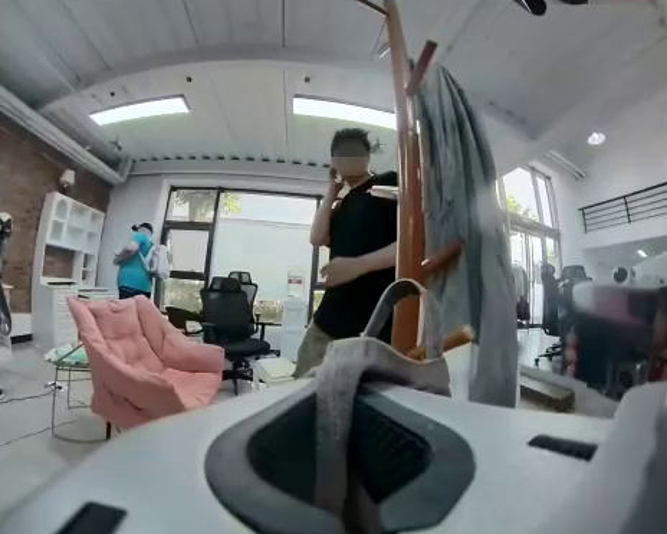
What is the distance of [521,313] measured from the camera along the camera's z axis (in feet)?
11.384

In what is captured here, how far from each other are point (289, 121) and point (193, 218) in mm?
2255

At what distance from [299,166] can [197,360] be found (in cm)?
310.1

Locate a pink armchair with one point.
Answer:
[134, 357]

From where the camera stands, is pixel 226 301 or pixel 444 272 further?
pixel 226 301

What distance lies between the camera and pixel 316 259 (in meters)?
3.523

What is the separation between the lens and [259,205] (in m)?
3.419

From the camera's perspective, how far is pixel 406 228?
262 mm

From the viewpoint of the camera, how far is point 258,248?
3.368 metres

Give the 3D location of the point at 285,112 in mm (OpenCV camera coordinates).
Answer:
(-544, -1758, 2161)

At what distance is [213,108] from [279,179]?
146.4 cm

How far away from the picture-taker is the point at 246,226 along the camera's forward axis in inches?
132.45

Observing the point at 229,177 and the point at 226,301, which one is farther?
the point at 229,177

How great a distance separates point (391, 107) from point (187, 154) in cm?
307.1

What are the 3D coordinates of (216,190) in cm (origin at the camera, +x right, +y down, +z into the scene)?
(-198.2, -130.9, 333.2)

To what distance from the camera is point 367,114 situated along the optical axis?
1.703 m

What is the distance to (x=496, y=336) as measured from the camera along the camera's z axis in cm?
23.8

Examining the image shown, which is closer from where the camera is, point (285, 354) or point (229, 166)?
point (285, 354)
